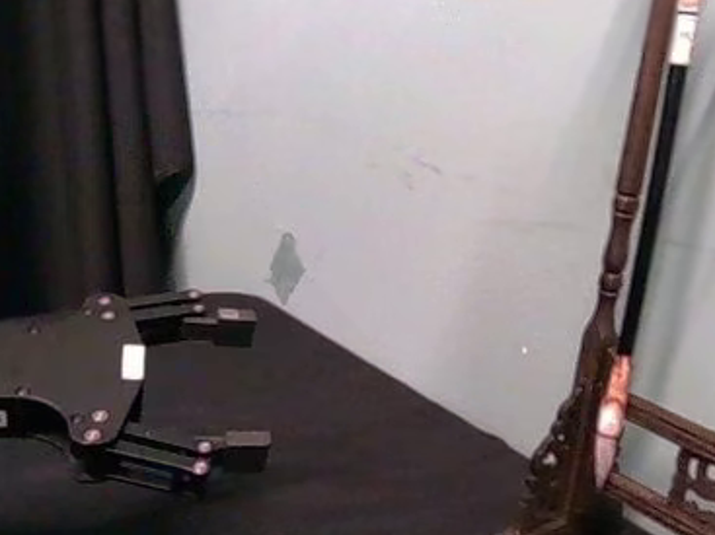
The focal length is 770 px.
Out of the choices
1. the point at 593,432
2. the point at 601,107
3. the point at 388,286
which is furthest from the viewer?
the point at 388,286

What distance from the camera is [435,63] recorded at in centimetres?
57.6

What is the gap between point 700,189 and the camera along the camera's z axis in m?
0.401

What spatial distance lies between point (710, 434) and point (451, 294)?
268mm

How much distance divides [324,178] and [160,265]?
1.233ft

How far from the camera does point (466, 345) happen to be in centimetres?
57.8

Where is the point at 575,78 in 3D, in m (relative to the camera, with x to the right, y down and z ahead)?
(0.134, -0.115, 0.469)

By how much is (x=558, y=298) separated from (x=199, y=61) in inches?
22.95

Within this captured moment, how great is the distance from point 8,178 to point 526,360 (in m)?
0.687

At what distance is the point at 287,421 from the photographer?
567 millimetres

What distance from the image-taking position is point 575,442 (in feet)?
1.312

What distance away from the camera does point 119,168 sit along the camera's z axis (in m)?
0.957

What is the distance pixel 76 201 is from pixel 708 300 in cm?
76.0

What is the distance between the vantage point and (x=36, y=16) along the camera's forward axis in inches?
35.92

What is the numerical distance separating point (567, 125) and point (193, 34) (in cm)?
57.6

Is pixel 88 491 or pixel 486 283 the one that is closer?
pixel 88 491

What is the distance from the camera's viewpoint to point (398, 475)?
0.496m

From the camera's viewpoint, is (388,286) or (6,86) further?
(6,86)

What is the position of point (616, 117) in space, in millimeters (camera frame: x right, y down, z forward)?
(152, -88, 446)

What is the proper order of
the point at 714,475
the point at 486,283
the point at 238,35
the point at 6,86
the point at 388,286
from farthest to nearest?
1. the point at 6,86
2. the point at 238,35
3. the point at 388,286
4. the point at 486,283
5. the point at 714,475

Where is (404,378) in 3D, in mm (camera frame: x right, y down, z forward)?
(41, 95, 647)

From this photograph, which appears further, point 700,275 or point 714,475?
point 700,275

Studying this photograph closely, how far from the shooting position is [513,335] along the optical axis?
1.751ft
